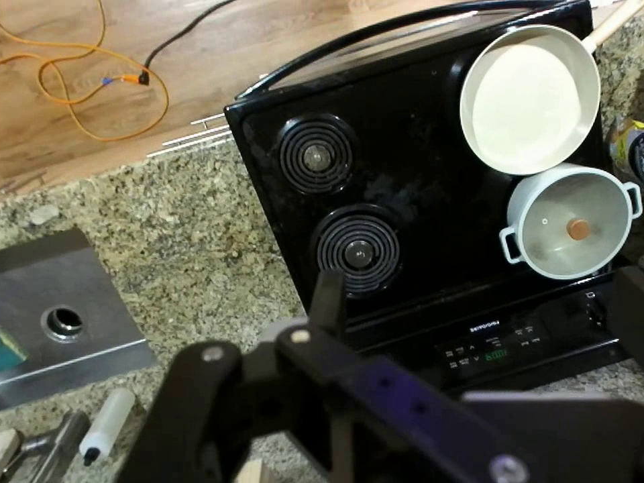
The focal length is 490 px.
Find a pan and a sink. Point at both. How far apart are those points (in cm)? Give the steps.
Pan: at (528, 100), depth ≈ 101.0 cm
Sink: at (32, 296), depth ≈ 119.3 cm
Difference in the image plane ≈ 122.5 cm
Depth difference = 119.3 − 101.0 = 18.3 cm
Total distance = √(difference in the image plane² + depth difference²) = √(122.5² + 18.3²) = 123.9 cm
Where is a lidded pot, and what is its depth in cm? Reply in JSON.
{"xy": [571, 229], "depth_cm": 101.2}
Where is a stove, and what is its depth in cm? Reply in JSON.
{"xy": [420, 195], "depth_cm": 107.3}
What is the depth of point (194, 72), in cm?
172.8
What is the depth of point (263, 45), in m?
1.73
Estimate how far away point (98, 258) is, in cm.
117.0
